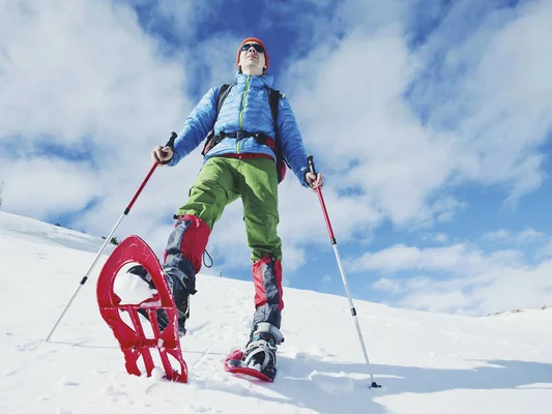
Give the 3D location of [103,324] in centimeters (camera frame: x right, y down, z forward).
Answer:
(-150, 102, 318)

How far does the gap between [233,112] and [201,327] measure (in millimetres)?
2167

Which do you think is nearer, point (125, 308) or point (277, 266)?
point (125, 308)

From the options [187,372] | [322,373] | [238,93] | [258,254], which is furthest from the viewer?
[238,93]

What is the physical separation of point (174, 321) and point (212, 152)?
182 cm

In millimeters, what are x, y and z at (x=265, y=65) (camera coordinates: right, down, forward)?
(-121, -1676, 4270)

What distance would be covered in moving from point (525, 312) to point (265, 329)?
1294 cm

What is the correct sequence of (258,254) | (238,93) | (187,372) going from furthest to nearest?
(238,93) > (258,254) > (187,372)

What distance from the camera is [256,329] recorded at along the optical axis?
2648 millimetres

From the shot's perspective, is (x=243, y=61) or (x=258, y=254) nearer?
(x=258, y=254)

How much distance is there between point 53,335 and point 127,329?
3.39 ft

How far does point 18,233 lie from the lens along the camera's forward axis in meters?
13.1

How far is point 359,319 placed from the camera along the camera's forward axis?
203 inches

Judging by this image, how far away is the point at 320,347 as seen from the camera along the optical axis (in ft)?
10.9

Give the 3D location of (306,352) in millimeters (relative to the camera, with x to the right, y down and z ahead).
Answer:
(263, 1267, 3133)

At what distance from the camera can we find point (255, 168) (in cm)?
324

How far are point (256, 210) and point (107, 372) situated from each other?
1587 mm

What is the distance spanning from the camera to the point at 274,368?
94.5 inches

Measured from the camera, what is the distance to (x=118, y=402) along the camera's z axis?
174 cm

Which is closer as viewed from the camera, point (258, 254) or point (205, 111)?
point (258, 254)

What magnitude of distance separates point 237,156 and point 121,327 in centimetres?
178

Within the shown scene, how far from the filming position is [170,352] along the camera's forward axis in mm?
1994

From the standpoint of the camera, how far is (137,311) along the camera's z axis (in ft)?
6.94
